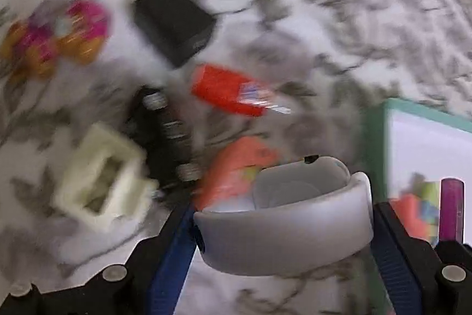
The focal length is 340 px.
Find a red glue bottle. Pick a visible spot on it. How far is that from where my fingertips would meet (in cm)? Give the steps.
Where the fingertips would meet: at (279, 209), depth ≈ 13.1 cm
Red glue bottle: at (228, 89), depth ≈ 21.5 cm
Forward = object depth - fingertip depth = 21.5 - 13.1 = 8.4 cm
Right of the fingertips ≈ -3.4 cm
Down from the fingertips ≈ -5.6 cm
Distance = √(forward² + right² + down²) = √(8.4² + (-3.4)² + (-5.6)²) = 10.7 cm
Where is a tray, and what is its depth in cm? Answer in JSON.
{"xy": [375, 162], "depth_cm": 24.4}
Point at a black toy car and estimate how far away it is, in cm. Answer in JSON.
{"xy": [167, 134], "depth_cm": 17.5}
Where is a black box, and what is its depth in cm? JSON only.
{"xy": [173, 22], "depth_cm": 20.5}
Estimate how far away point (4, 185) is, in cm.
14.9
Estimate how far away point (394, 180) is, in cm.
26.2
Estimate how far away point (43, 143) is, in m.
0.170
